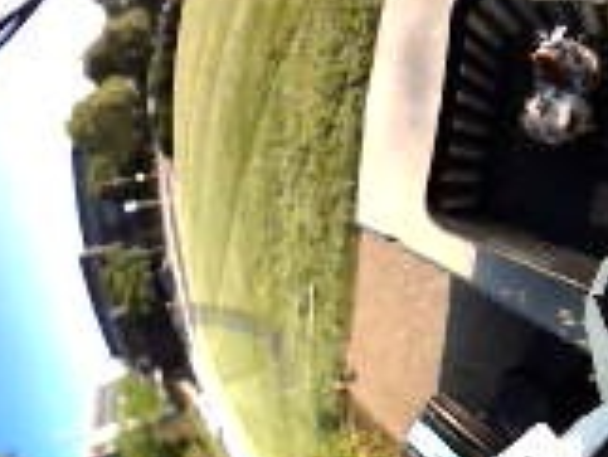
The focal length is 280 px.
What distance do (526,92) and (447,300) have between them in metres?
0.98

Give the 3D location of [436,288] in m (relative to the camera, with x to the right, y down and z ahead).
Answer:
(0.588, 0.258, 1.175)

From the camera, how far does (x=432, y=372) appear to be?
3.999 feet

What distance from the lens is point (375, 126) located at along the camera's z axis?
2.202ft

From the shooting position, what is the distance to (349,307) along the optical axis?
1822mm

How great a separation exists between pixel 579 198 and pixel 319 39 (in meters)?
1.91

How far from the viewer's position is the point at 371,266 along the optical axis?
5.172 ft

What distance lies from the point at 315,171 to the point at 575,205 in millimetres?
1714

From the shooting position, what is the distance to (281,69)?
7.421 feet

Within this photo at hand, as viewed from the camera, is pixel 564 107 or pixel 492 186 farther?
pixel 492 186

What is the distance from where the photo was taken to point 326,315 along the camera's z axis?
2078 millimetres

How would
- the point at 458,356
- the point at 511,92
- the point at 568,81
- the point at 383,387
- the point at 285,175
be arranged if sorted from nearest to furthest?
the point at 568,81
the point at 511,92
the point at 458,356
the point at 383,387
the point at 285,175

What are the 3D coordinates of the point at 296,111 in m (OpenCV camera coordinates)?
(-0.078, -0.853, 2.103)

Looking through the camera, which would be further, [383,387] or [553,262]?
[383,387]

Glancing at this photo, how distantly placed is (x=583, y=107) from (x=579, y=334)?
0.34m

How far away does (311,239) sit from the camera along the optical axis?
6.973ft

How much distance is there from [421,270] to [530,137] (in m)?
0.98

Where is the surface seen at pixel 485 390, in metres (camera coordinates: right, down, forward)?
(0.769, 0.686, 0.938)

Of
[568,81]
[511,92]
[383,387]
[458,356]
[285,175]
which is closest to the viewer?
[568,81]

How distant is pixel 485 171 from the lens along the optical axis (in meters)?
0.43

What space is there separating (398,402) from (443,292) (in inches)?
34.12

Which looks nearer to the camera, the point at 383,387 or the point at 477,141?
the point at 477,141

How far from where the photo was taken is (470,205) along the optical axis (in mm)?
435
